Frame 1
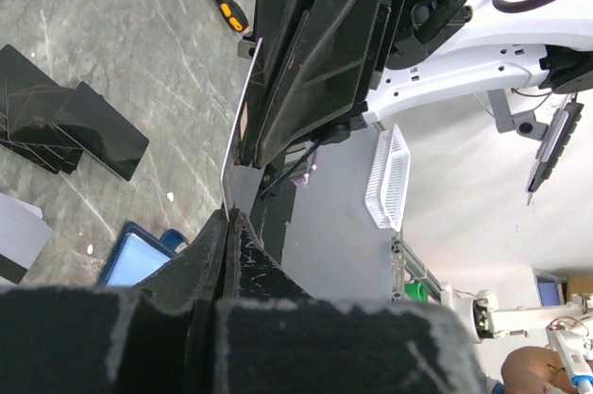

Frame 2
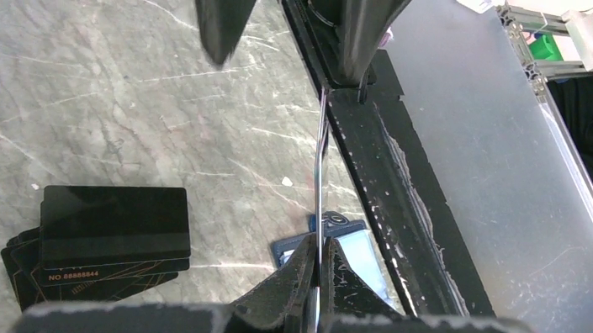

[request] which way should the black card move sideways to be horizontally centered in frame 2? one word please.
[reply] right
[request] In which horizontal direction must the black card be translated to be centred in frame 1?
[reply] right
